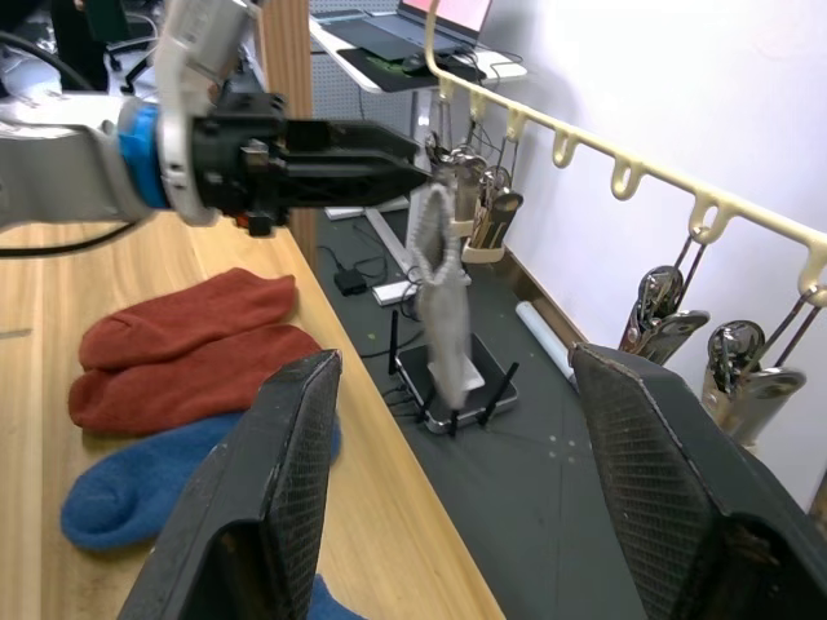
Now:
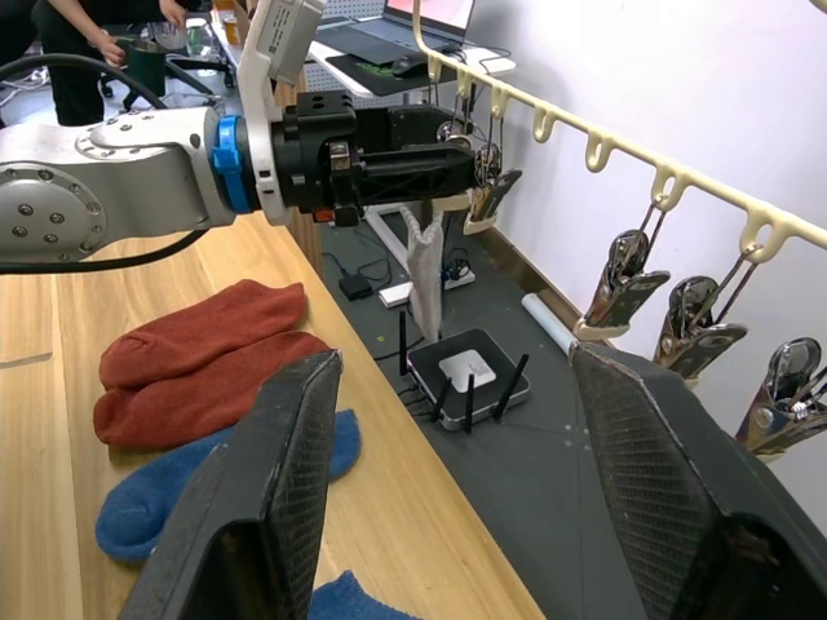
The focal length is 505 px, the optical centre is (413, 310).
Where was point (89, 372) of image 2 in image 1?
[68, 351]
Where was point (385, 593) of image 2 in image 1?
[354, 599]
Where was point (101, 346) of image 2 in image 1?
[83, 326]
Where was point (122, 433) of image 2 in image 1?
[97, 416]
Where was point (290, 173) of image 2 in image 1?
moved
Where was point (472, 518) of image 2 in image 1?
[448, 528]
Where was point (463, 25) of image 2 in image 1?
[477, 27]
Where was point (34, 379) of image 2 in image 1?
[10, 355]
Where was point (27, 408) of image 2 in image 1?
[1, 384]
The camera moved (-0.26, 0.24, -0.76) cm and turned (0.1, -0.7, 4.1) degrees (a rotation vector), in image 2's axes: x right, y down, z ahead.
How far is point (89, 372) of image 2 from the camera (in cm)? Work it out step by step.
Match in image 1: (68, 351)
Lens distortion: small
Corrected for the turn = (68, 351) rotated by (-0.1, 0.7, -4.1) degrees = (81, 376)
Disparity in x = 81 - 89 = -8 px, too small to triangulate
Estimated depth ≈ 44.6 cm
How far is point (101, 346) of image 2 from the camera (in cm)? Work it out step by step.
Match in image 1: (83, 326)
Lens distortion: small
Corrected for the turn = (83, 326) rotated by (-0.1, 0.7, -4.1) degrees = (94, 350)
Disparity in x = 94 - 101 = -7 px, too small to triangulate
Estimated depth ≈ 47.1 cm
